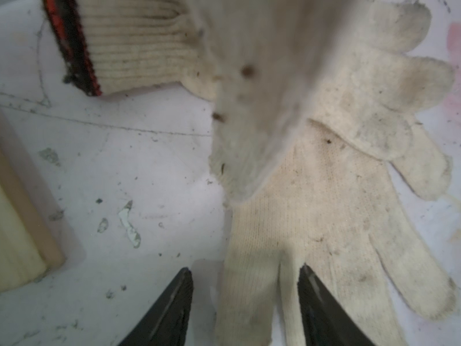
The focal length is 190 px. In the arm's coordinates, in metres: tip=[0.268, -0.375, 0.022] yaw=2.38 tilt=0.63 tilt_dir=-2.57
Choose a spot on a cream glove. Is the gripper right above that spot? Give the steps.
Cream glove: pixel (317, 209)
Going straight down, the gripper lands at: (243, 272)
Offset right in the image ~ 0.044 m
Offset up in the image ~ 0.031 m
Image right, in the arm's axes = (cos(yaw), sin(yaw)) = (cos(2.38), sin(2.38)) = (-0.724, 0.690)
Image up, in the arm's axes = (-sin(yaw), cos(yaw)) = (-0.690, -0.724)
Move = offset right * image right + offset up * image up = 0.044 * (-0.724, 0.690) + 0.031 * (-0.690, -0.724) = (-0.053, 0.008) m
Target = tip + move = (0.268, -0.375) + (-0.053, 0.008) = (0.215, -0.367) m
Distance to move = sqrt((-0.053)**2 + 0.008**2) = 0.054 m
Lined up (within 0.02 m)? 0.054 >= 0.02, so no
